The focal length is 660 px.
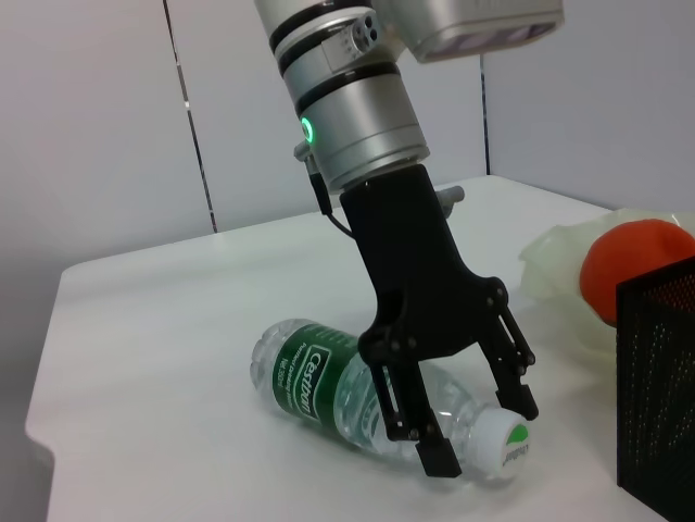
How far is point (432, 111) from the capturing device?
91.0cm

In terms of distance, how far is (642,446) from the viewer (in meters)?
0.30

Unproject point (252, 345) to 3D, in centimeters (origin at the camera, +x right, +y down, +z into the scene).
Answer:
(-8.4, 6.8, 53.9)

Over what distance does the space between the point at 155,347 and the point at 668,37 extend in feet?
1.75

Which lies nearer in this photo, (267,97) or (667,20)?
(667,20)

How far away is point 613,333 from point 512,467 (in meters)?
0.15

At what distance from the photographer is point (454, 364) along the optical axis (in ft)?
1.53

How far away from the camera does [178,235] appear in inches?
33.99

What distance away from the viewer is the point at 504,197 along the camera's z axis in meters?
0.85

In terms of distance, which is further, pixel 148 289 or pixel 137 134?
pixel 137 134

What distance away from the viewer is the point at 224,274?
711 millimetres

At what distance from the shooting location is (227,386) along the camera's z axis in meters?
0.48

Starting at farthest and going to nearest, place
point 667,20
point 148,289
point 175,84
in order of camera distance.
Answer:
point 175,84, point 148,289, point 667,20

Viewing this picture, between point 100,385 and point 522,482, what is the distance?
0.33 m

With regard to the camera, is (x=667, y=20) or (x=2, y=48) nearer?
(x=667, y=20)

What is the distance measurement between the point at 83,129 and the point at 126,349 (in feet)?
1.15

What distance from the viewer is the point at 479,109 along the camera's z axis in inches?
36.42

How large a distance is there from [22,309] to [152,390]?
438 mm

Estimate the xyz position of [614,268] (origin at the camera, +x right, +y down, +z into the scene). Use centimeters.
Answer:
(17.7, 0.4, 45.1)

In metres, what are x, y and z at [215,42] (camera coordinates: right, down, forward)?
(-0.169, -0.268, 0.806)

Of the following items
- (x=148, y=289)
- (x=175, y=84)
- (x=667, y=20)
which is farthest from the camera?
(x=175, y=84)

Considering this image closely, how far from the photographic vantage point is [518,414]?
0.33 metres

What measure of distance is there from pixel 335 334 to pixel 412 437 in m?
0.11
